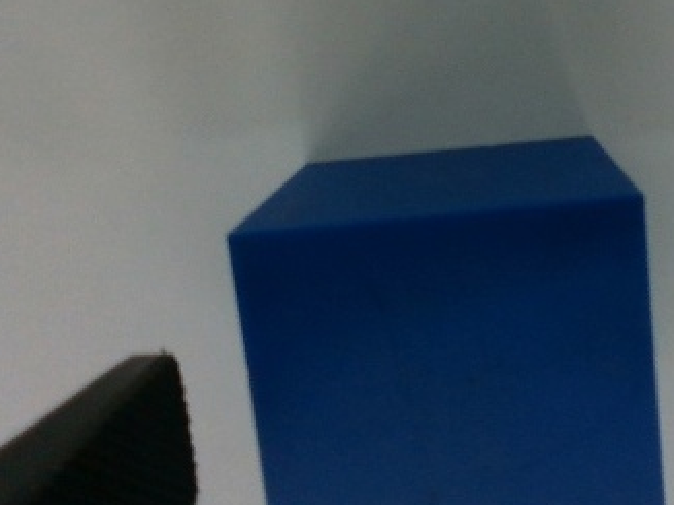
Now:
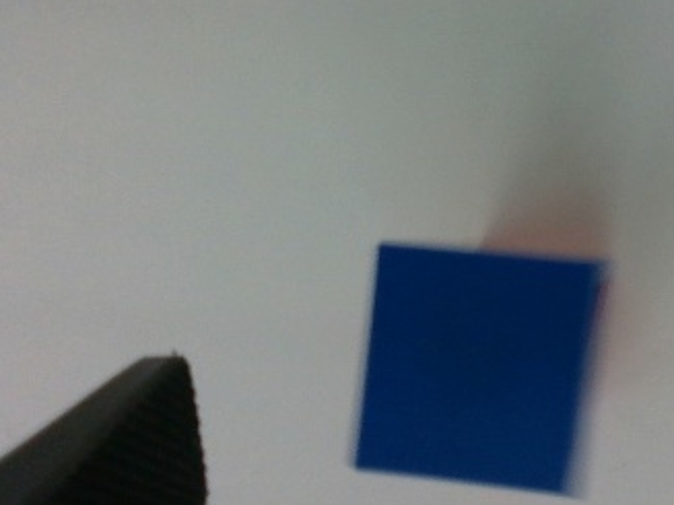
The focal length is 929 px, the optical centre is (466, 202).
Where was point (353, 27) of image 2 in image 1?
out of view
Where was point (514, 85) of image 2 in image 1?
out of view
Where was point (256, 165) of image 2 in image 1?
out of view
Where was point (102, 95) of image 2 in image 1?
out of view
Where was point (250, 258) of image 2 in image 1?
out of view
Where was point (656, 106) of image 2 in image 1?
out of view
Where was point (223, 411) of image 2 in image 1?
out of view
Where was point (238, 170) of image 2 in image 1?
out of view
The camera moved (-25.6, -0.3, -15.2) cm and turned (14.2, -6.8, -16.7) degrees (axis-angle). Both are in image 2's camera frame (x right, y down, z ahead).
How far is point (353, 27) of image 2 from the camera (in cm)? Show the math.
In image 1: out of view, so can't triangulate
Depth ≈ 34.8 cm
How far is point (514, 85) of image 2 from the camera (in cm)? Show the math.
In image 1: out of view, so can't triangulate
Depth ≈ 34.2 cm
